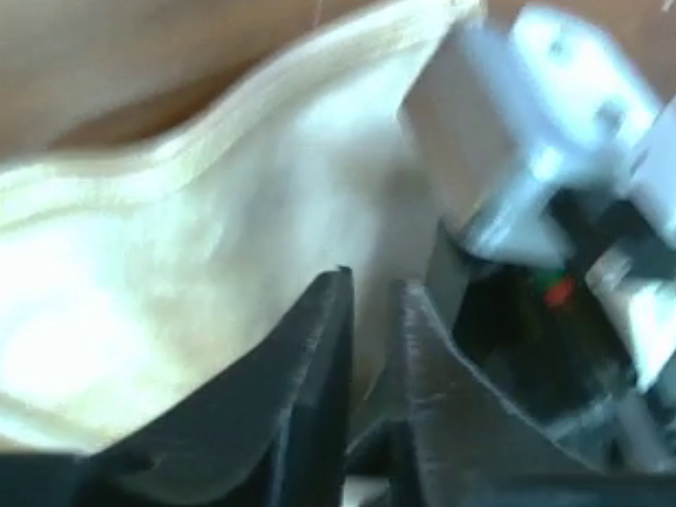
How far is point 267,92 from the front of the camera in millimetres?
230

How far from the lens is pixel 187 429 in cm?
8.6

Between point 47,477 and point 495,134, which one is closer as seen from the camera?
point 47,477

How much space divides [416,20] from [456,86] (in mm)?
100

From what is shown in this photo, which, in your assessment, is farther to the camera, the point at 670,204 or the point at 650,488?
the point at 670,204

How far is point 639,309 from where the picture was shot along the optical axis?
169 millimetres

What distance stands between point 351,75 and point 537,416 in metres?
0.112

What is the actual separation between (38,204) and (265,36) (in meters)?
0.071

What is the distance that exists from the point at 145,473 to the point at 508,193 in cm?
8.8

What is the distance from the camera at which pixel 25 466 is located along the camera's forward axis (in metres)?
0.036

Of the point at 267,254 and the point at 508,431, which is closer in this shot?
the point at 508,431

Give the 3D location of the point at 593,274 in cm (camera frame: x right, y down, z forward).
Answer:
(4.6, 0.4, 15.0)

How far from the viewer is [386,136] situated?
0.845 ft

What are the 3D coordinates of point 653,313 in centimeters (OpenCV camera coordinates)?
(6.4, 1.2, 17.0)

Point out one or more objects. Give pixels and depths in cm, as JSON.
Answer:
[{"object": "napkin", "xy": [97, 276], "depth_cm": 21.9}]

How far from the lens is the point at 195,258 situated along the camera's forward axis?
233mm

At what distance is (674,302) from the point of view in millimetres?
168

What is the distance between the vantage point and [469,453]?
0.078m
